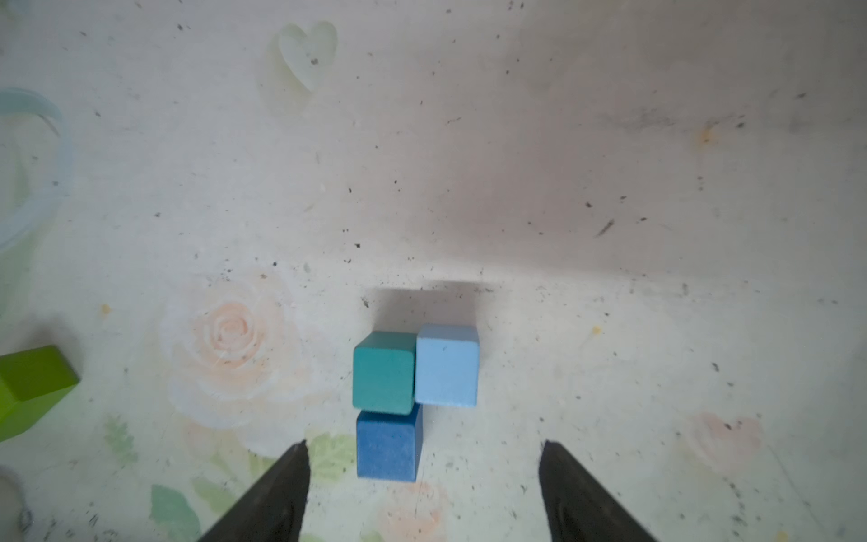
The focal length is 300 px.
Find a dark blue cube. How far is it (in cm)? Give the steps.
Location: (386, 433)
Edge pixels: (389, 414), (389, 479)
Span in pixels = 479 - 414 = 65 px
Actual span: about 3.1 cm
Depth = focal length * actual span / span in pixels = 300 * 3.1 / 65 = 14.3 cm
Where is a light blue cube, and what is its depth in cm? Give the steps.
Location: (447, 345)
Edge pixels: (416, 363), (478, 367)
Span in pixels = sqrt((478 - 416)^2 + (367 - 363)^2) = 62 px
Actual span: about 2.9 cm
Depth = focal length * actual span / span in pixels = 300 * 2.9 / 62 = 14.0 cm
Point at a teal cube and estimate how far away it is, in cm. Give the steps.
Location: (384, 356)
Edge pixels: (353, 372), (414, 373)
Span in pixels = sqrt((414 - 353)^2 + (373 - 372)^2) = 61 px
Actual span: about 3.0 cm
Depth = focal length * actual span / span in pixels = 300 * 3.0 / 61 = 14.8 cm
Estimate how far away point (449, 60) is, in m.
0.158
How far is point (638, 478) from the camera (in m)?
0.167
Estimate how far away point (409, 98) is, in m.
0.162
